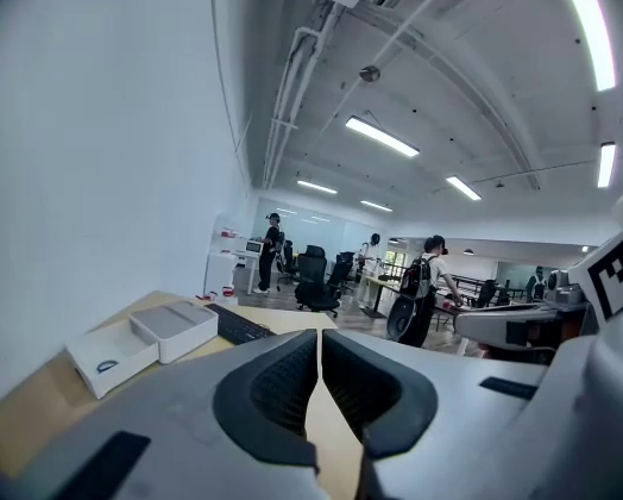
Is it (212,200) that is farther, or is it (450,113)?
(450,113)

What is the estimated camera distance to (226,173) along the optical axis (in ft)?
5.999

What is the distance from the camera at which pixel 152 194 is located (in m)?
0.627

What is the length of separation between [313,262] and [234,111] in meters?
2.072

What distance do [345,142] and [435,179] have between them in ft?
8.573

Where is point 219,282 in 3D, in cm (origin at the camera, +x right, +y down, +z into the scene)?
(-103.4, 37.3, 189.2)

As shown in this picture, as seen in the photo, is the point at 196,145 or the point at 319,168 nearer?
the point at 196,145

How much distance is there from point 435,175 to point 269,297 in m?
4.843

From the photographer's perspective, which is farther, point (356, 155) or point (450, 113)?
point (356, 155)

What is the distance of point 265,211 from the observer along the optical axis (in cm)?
496.5

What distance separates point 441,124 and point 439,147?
0.674m

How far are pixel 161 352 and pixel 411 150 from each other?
306.4 cm

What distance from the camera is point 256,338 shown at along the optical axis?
0.616 metres

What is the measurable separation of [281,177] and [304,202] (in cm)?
101.7

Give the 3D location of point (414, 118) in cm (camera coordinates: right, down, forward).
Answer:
(170.5, -217.7, 231.8)

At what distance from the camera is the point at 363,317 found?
3.130 m

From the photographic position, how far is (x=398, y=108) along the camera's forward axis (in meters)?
2.228

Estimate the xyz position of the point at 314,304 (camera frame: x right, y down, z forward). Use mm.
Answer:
(36, 677, 2201)

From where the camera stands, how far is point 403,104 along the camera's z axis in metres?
2.099

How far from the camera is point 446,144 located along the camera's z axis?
2.621 meters

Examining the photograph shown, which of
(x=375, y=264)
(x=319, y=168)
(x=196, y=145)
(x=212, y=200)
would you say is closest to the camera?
(x=196, y=145)

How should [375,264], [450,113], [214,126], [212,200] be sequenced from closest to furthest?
[214,126] < [212,200] < [450,113] < [375,264]

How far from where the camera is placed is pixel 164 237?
2.711ft
